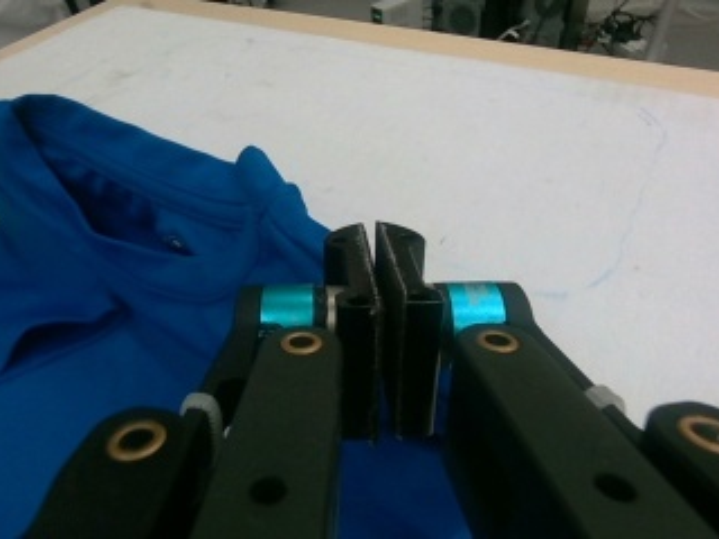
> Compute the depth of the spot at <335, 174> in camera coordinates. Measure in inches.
11.6
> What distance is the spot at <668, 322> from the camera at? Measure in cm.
20.8
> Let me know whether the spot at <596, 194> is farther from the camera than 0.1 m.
Yes.
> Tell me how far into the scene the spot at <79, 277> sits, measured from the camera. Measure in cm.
22.4
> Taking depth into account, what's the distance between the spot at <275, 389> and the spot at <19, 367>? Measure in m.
0.202
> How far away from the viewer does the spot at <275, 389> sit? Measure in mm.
61
